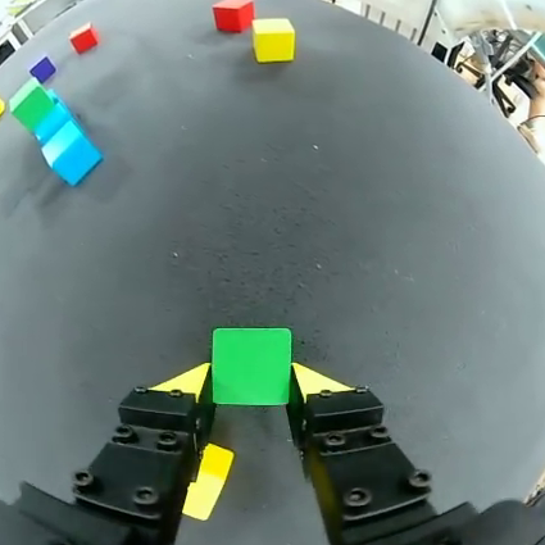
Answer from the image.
(1) Is the green cube at <251, 366> small enough across to fit a 1.2 cm opening? True or false?
Solution: False
(2) how far away is the green cube at <251, 366> from the blue cubes at <68, 149>
Use centimetres. No need to be exact.
Solution: About 17 cm apart.
(3) Between the blue cubes at <68, 149> and the green cube at <251, 366>, what's closest to the camera?
Solution: That would be the green cube.
